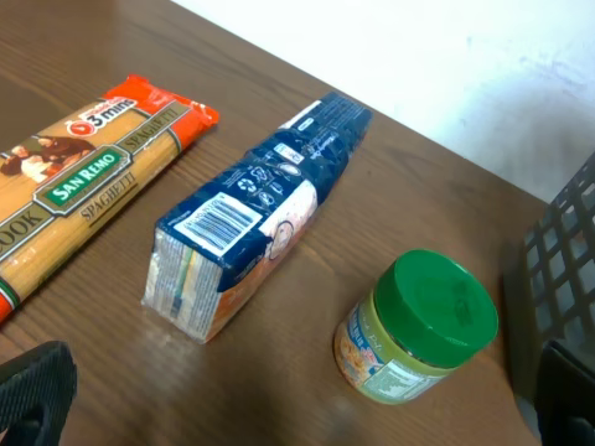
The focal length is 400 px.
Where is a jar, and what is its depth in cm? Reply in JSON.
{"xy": [420, 326], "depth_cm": 21.1}
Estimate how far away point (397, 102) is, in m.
0.569
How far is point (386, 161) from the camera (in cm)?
49.3
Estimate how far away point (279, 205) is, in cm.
25.3
